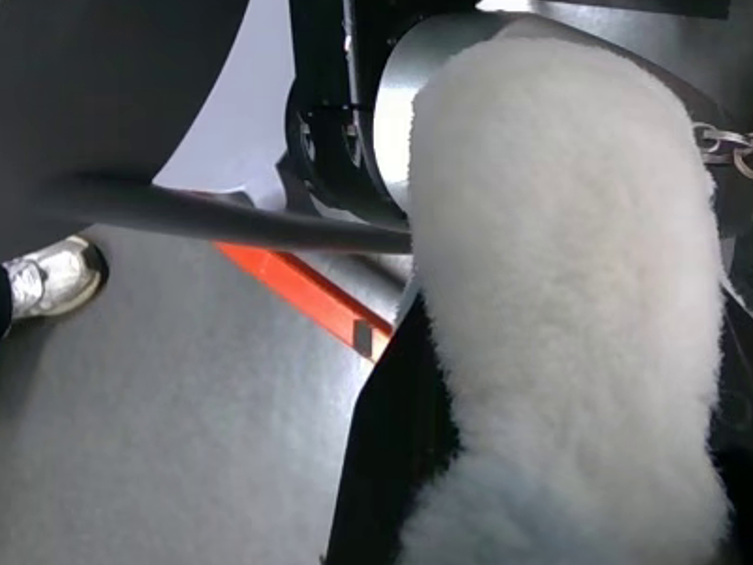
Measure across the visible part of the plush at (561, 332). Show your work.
Real size ~ 2.5 cm
Edge pixels: (432, 328), (717, 338)
Size in the image = sqrt((717 - 432)**2 + (338 - 328)**2) = 285 px
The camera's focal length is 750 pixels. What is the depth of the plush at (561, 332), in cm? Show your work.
Depth = focal length * real size / size in the image = 750 * 2.5 / 285 = 6.6 cm
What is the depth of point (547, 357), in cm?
6.1
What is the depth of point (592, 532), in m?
0.059
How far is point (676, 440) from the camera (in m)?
0.061
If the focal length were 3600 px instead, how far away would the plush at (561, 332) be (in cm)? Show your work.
Depth = focal length * real size / size in the image = 3600 * 2.5 / 285 = 31.6 cm
